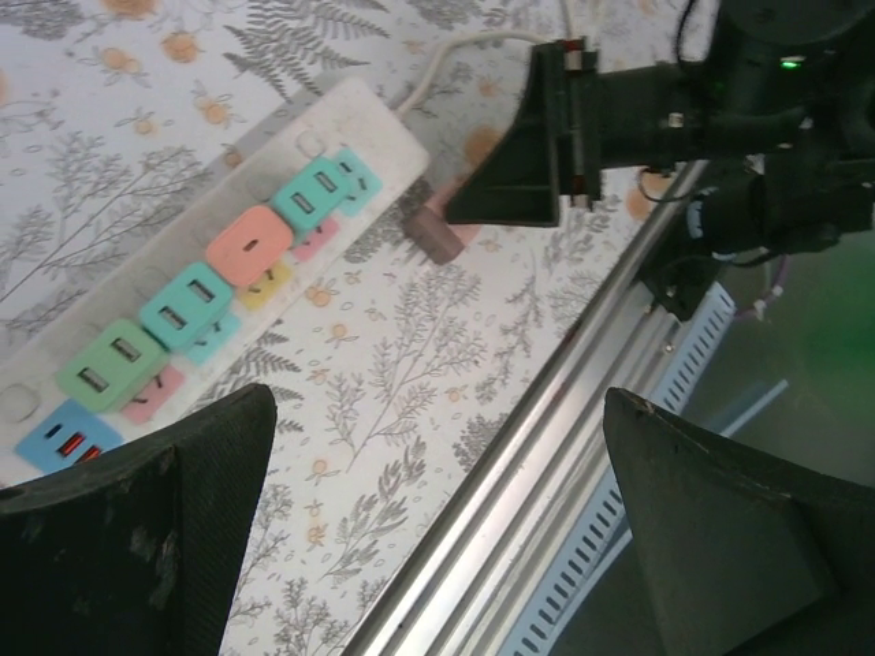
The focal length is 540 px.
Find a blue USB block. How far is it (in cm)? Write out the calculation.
Pixel: (183, 310)
Opposite edges: (156, 337), (218, 275)
Span in the image = sqrt((218 - 156)**2 + (337 - 275)**2) = 88 px
Actual span ~ 4.0 cm
Depth = focal length * actual span / span in the image = 540 * 4.0 / 88 = 24.5 cm
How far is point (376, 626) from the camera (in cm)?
35.2
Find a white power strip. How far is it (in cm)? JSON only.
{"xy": [350, 119], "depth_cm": 34.2}
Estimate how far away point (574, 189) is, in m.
0.322
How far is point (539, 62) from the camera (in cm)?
28.6
